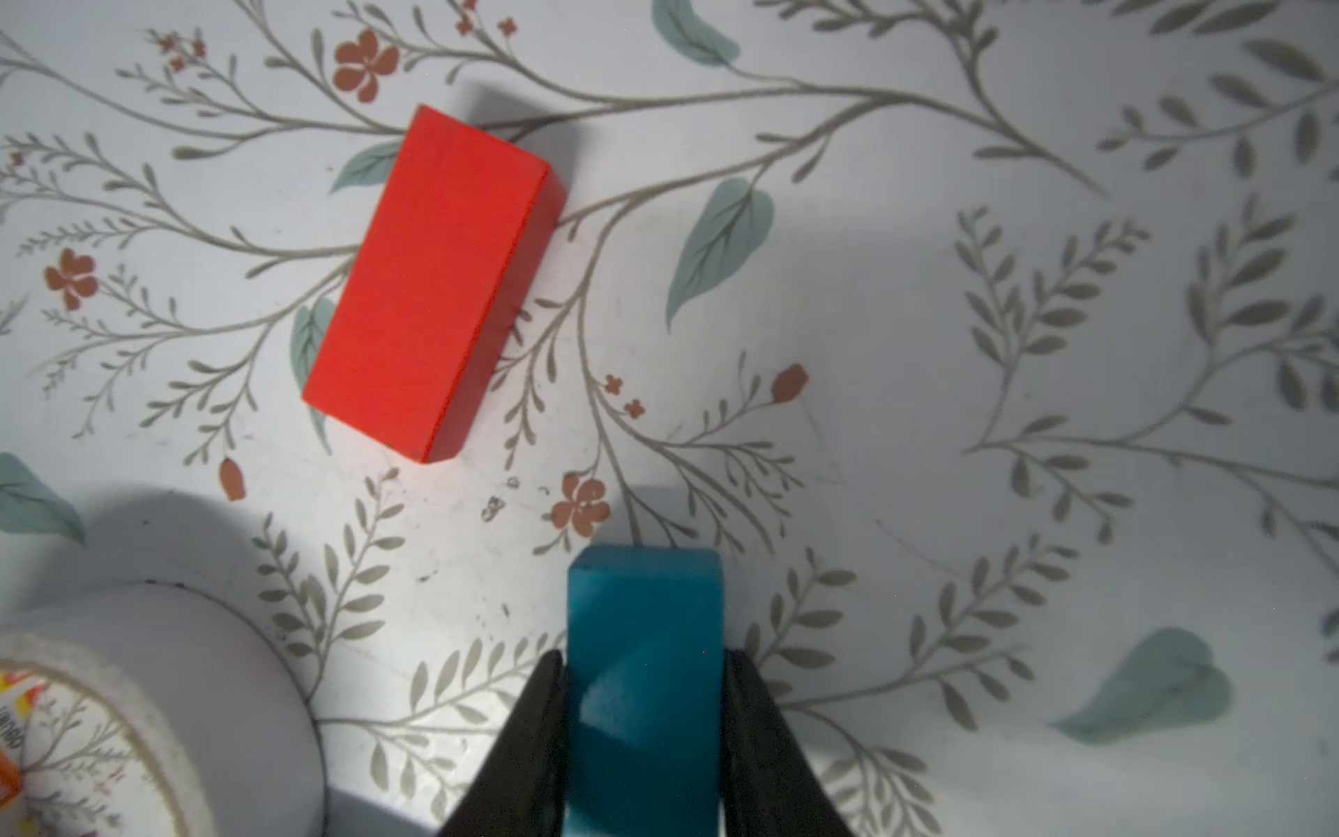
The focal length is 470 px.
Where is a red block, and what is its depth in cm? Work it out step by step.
Location: (434, 283)
Opposite edges: (371, 438), (498, 139)
Apparent span = sqrt((498 - 371)^2 + (438 - 139)^2) = 325 px
Real span ≈ 5.9 cm
Distance from the camera = focal length * real span / apparent span = 470 * 5.9 / 325 = 8.5 cm
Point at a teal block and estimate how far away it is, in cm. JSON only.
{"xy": [646, 602], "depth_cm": 8.4}
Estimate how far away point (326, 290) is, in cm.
10.9
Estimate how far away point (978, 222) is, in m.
0.094
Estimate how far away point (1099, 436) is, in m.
0.091
